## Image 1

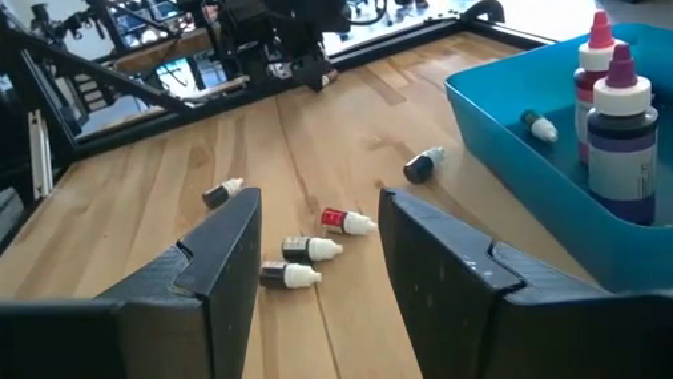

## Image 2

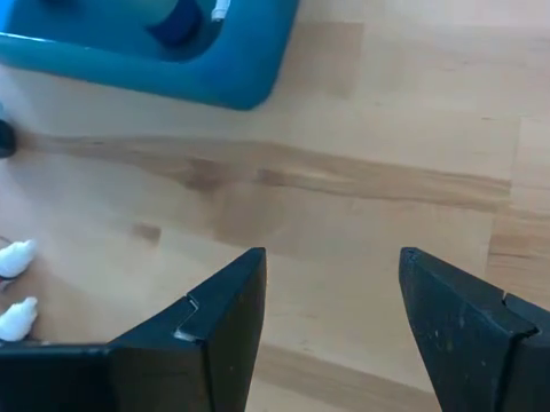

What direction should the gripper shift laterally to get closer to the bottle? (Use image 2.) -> Left
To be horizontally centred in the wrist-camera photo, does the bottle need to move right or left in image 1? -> Left
